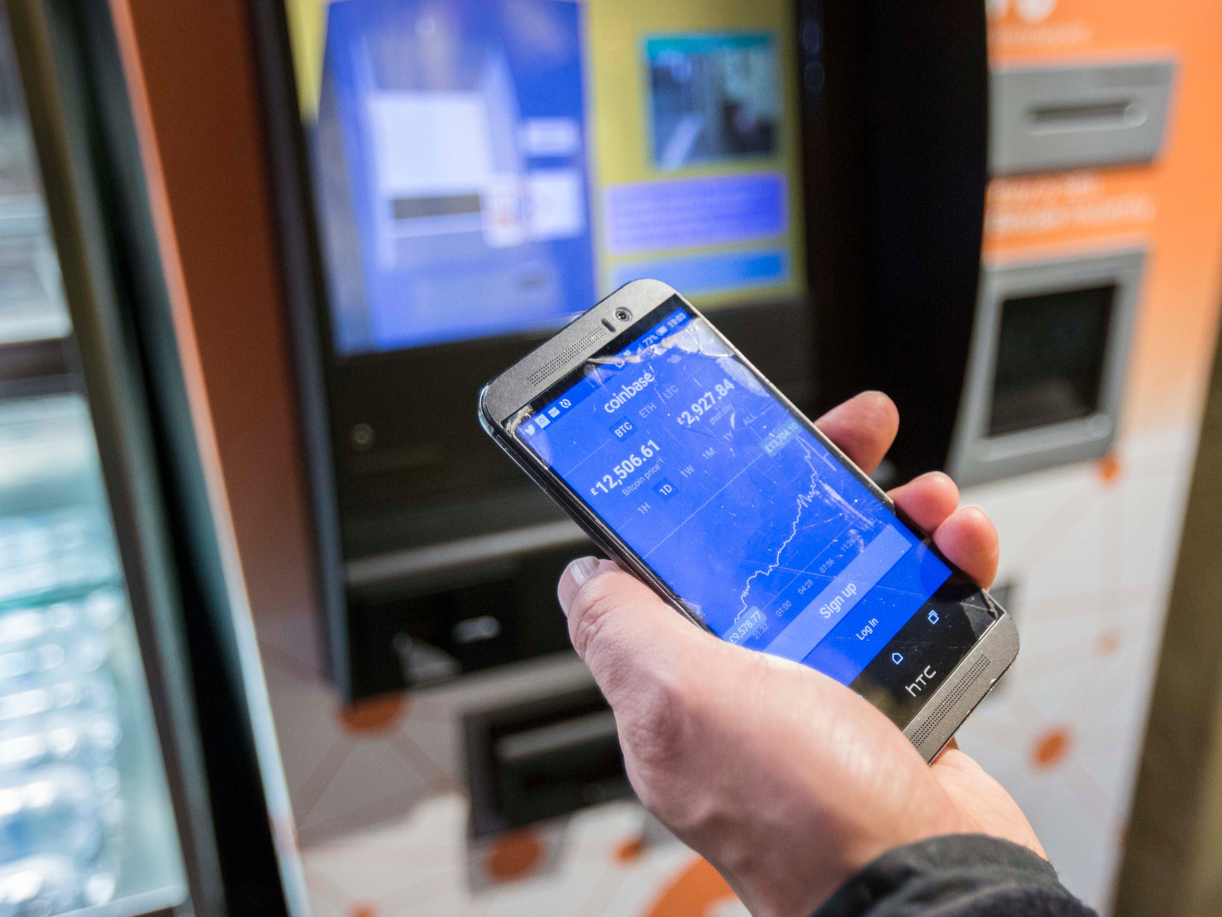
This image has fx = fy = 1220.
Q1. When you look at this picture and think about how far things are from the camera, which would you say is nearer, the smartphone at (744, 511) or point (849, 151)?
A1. the smartphone at (744, 511)

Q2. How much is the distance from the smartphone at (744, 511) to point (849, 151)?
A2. 14.7 cm

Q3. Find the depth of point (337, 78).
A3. 32.4 cm

